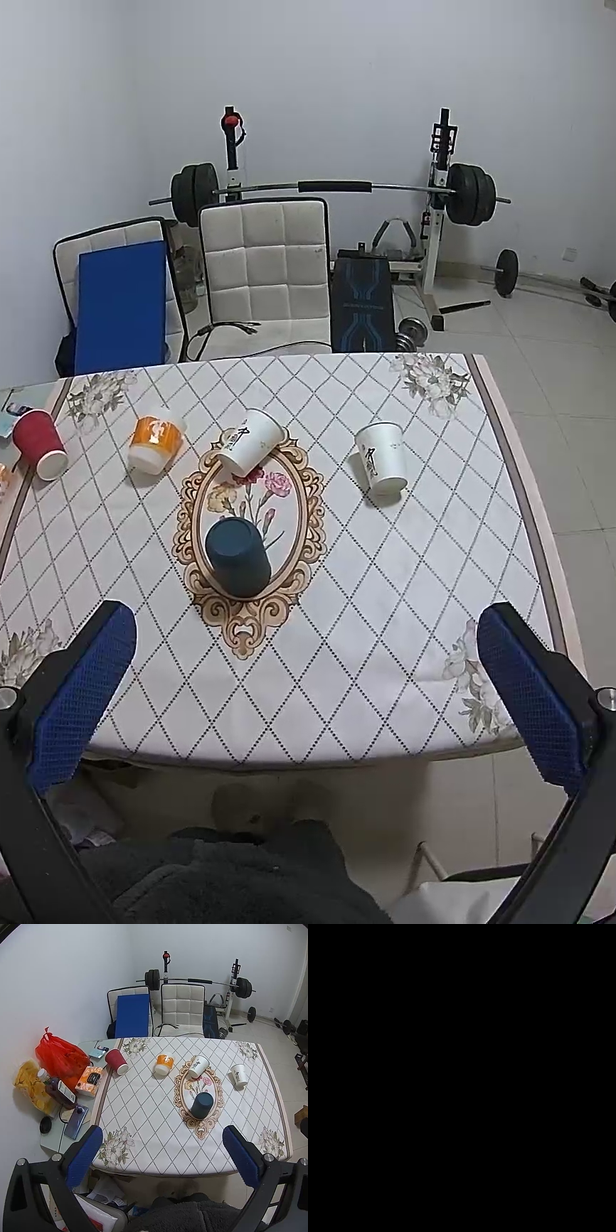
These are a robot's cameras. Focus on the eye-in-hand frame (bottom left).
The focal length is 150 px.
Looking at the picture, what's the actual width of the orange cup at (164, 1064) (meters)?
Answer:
Around 0.068 m across.
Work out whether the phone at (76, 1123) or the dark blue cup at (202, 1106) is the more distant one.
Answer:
the phone
